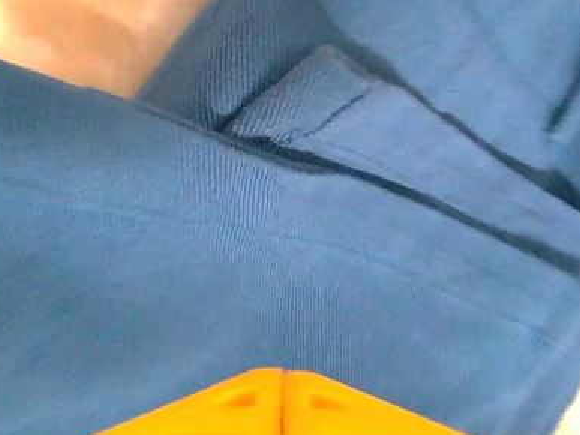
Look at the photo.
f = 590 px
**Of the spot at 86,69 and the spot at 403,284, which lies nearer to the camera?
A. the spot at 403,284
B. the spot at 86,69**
B. the spot at 86,69

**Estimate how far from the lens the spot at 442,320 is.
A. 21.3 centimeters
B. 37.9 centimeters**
A. 21.3 centimeters

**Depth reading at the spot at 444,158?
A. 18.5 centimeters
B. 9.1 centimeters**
A. 18.5 centimeters

